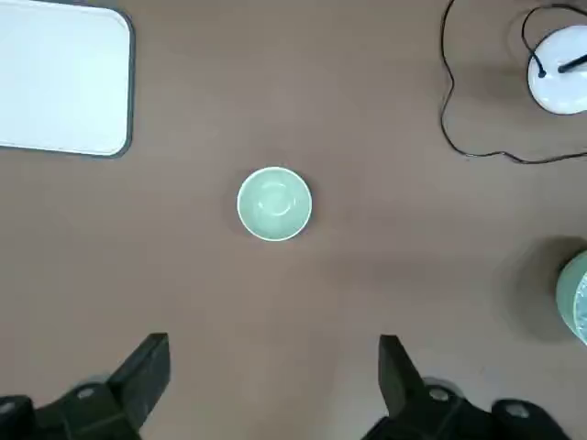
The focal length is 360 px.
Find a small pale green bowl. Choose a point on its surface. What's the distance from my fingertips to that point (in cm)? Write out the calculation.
Where the fingertips would meet: at (276, 340), depth ~ 15.6 cm
Small pale green bowl: at (273, 199), depth ~ 62.0 cm
Ahead = object depth - fingertip depth = 62.0 - 15.6 = 46.4 cm
Right of the fingertips ~ -2.9 cm
Down from the fingertips ~ -9.5 cm
Distance = sqrt(ahead**2 + right**2 + down**2) = sqrt(46.4**2 + (-2.9)**2 + (-9.5)**2) = 47.5 cm
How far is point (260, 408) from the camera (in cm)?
68.6
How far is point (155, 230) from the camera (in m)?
0.64
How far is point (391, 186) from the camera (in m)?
0.63
